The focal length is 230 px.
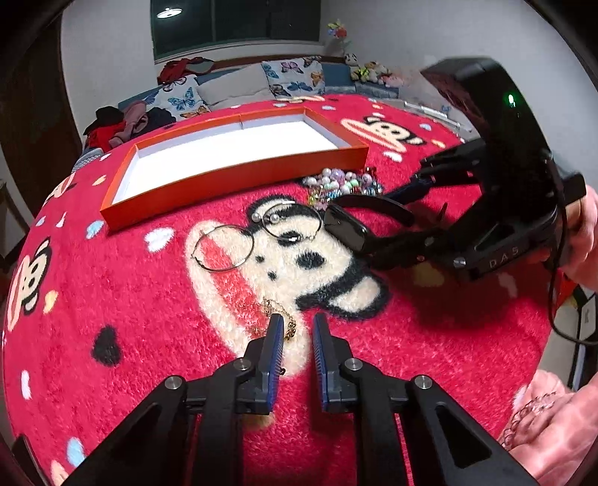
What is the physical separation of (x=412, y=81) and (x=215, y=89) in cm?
169.9

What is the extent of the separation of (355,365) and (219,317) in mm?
93

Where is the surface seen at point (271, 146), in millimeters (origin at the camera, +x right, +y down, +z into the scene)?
(-38, -154, 284)

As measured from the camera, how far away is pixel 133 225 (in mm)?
188

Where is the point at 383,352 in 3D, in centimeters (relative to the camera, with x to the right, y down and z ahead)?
(5.1, 5.6, 12.5)

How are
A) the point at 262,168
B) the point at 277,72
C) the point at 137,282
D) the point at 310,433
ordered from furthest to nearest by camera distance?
the point at 277,72 > the point at 262,168 > the point at 137,282 > the point at 310,433

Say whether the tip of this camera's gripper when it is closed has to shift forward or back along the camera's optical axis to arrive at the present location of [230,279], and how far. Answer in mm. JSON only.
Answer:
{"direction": "forward", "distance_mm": 24}

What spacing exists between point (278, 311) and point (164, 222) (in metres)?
0.142

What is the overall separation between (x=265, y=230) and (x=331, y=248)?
5.5 cm

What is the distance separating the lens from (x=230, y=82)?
1.311 m

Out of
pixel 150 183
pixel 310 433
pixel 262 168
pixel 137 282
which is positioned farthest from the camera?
pixel 150 183

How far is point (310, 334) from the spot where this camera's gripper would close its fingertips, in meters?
0.012

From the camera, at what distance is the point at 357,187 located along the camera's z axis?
213 mm

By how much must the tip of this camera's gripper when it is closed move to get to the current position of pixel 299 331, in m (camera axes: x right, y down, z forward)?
(0.000, 0.008, 0.003)

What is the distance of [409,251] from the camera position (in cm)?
13.9

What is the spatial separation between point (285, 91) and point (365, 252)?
1940mm

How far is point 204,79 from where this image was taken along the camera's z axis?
1.242m

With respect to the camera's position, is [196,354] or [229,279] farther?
[229,279]

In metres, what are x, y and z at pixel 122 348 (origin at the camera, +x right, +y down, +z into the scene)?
(-0.122, 0.061, 0.115)

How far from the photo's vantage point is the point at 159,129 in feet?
1.271

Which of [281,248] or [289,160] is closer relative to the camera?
[281,248]

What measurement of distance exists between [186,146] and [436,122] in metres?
0.599

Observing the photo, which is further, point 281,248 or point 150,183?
point 150,183

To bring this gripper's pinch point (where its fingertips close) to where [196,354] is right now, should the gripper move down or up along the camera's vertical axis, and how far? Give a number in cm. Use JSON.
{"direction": "down", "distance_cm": 2.2}

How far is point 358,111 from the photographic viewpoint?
17.25 inches

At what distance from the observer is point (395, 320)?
0.453ft

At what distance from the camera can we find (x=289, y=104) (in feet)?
1.466
